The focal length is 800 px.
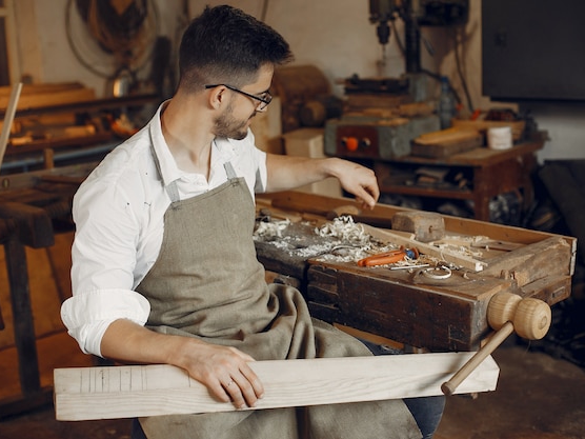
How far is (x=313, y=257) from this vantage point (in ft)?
8.59

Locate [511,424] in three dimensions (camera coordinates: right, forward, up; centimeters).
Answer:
(97, 355, -90)

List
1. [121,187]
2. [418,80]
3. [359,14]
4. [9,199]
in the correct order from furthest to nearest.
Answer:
[359,14] → [418,80] → [9,199] → [121,187]

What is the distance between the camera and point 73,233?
15.4 ft

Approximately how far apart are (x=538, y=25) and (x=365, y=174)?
79.2 inches

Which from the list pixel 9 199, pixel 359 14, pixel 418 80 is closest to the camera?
pixel 9 199

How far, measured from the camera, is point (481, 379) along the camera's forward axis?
83.0 inches

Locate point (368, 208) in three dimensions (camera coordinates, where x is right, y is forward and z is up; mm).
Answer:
(295, 3109, 41)

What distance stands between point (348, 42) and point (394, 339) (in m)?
3.49

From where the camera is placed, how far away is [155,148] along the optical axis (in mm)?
2312

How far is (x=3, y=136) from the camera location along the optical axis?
11.9ft

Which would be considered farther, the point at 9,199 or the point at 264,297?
the point at 9,199

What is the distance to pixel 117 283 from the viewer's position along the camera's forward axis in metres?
2.07

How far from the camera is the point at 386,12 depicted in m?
4.53

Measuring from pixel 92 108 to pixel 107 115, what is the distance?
0.73ft

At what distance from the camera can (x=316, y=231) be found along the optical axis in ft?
9.47

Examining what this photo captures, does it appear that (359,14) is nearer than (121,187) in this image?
No

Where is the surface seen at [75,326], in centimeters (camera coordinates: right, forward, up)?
(-56, 205, -27)

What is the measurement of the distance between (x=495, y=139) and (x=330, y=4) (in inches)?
71.8

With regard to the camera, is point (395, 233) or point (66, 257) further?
point (66, 257)

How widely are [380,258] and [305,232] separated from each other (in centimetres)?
48

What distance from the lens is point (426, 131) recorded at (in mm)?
4552

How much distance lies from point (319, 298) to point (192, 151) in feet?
2.01
